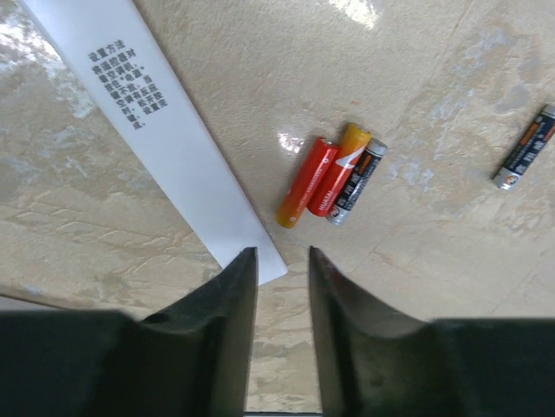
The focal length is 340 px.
[request] What forward distance along the approach axis separates the fingertips from the red battery at [321, 156]? Reply in plain English.
[reply] Around 2.6 cm to go.
[request] Is the red battery at [321, 156] further left than the gripper is?
[reply] No.
[request] Is the thin white back strip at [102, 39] located at the right of the gripper, in this picture?
[reply] No.
[request] Tell me the distance between the camera and the thin white back strip. Reply in plain English.
[reply] Close to 10.9 cm.
